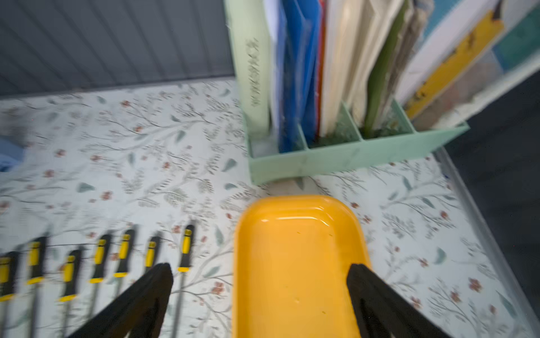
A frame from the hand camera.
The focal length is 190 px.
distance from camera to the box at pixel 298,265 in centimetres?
about 28.4 cm
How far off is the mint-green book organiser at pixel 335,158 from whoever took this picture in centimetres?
about 29.8 cm
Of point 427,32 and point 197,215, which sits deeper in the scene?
point 197,215
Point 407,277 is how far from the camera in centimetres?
about 28.2 cm
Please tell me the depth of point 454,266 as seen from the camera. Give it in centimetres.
about 29.0 cm
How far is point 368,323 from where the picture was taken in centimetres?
about 8.1 cm
